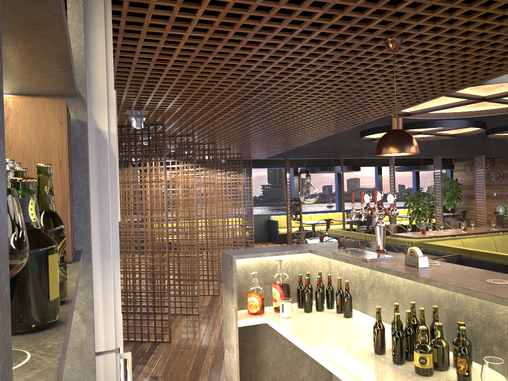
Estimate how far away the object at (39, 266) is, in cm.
66.0
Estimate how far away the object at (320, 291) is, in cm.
325.6
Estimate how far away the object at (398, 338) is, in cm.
224.8
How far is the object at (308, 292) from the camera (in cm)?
323.5
